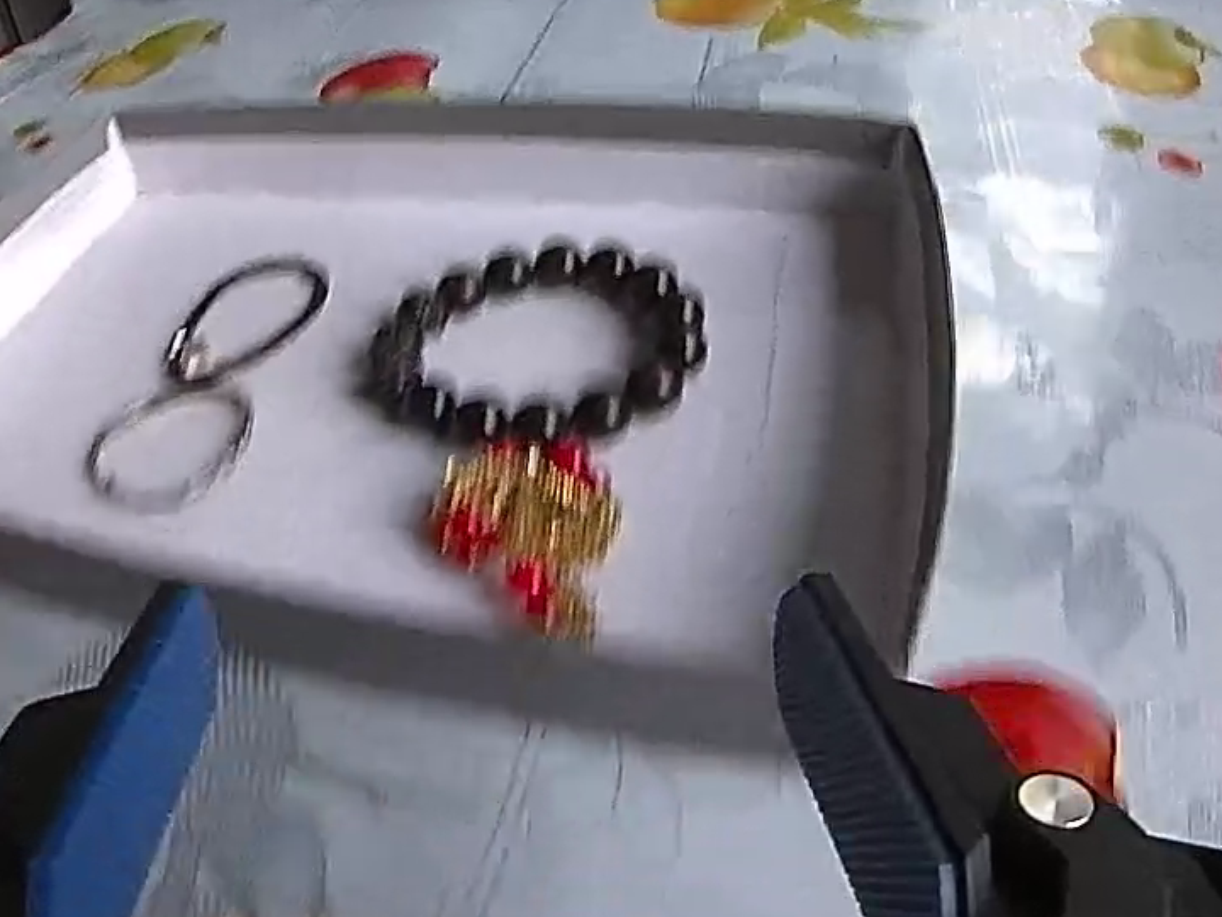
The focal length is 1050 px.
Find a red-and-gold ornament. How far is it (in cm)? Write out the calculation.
Location: (532, 511)
Endpoints: (433, 505), (609, 548)
Apparent size = √((609 − 433)² + (548 − 505)²) = 181 px
Actual size ≈ 3.9 cm
Distance = focal length × actual size / apparent size = 1050 × 3.9 / 181 = 22.6 cm
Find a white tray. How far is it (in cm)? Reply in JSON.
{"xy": [805, 449], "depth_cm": 23.8}
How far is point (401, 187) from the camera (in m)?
0.354
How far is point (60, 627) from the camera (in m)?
0.233
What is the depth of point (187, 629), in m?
0.109
